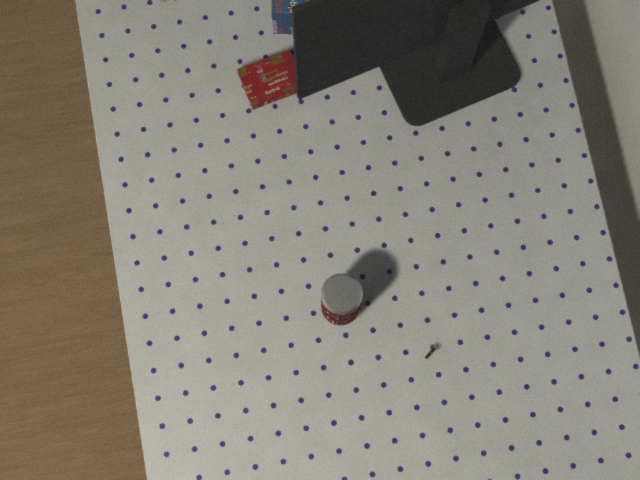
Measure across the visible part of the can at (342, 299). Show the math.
Real size ≈ 6.4 cm
Opposite edges: (321, 299), (362, 299)
Size in the image = 362 − 321 = 41 px
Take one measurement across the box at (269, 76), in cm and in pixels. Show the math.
Real size ≈ 7.7 cm
Opposite edges: (263, 59), (278, 99)
Size in the image = √((278 − 263)² + (99 − 59)²) = 43 px
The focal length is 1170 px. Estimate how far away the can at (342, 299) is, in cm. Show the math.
Distance = focal length × real size ÷ size in the image = 1170 × 6.4 ÷ 41 = 182.6 cm
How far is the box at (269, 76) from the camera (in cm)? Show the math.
Distance = focal length × real size ÷ size in the image = 1170 × 7.7 ÷ 43 = 209.5 cm
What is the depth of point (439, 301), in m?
1.954
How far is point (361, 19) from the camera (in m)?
1.668
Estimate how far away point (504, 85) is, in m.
2.026
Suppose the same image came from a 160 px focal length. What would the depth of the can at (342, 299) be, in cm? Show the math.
Distance = focal length × real size ÷ size in the image = 160 × 6.4 ÷ 41 = 25.0 cm
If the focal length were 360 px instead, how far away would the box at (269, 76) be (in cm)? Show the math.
Distance = focal length × real size ÷ size in the image = 360 × 7.7 ÷ 43 = 64.5 cm
